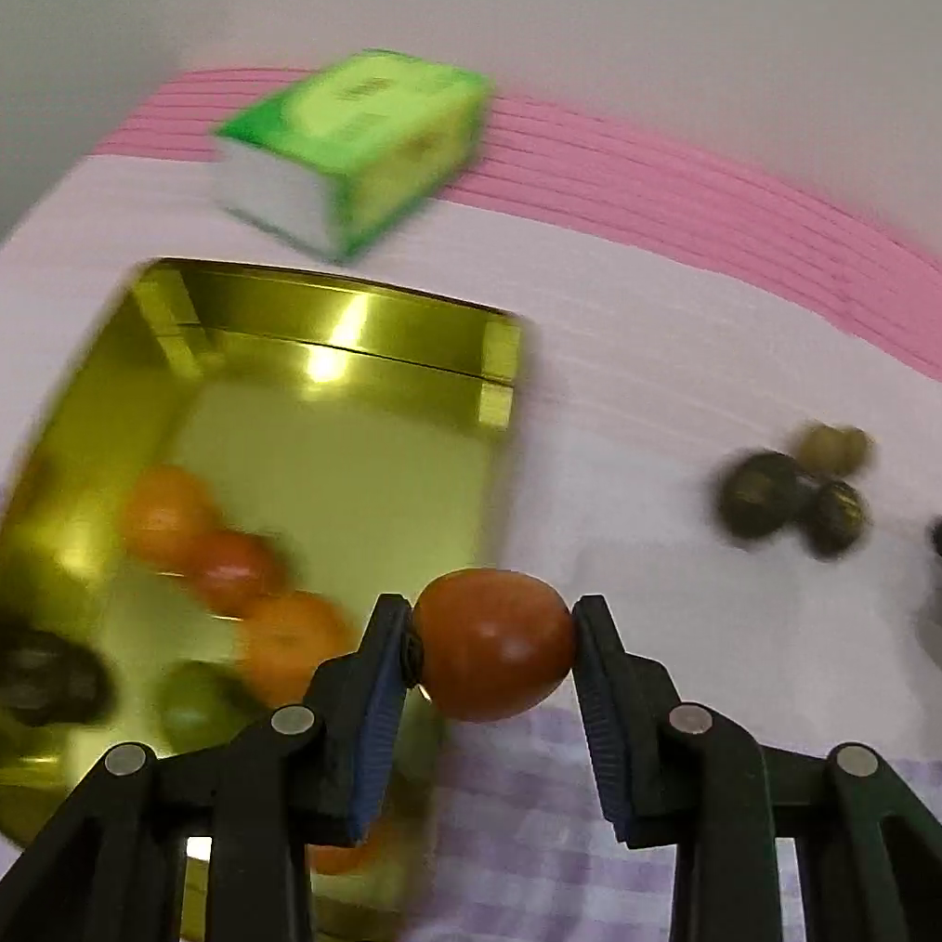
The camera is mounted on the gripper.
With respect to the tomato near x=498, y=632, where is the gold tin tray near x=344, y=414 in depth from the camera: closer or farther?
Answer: Farther.
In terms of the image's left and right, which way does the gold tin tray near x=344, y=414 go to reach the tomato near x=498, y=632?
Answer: Right.
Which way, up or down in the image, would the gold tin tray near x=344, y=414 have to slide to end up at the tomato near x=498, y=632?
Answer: Down.
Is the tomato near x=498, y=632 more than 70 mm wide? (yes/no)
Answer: No.
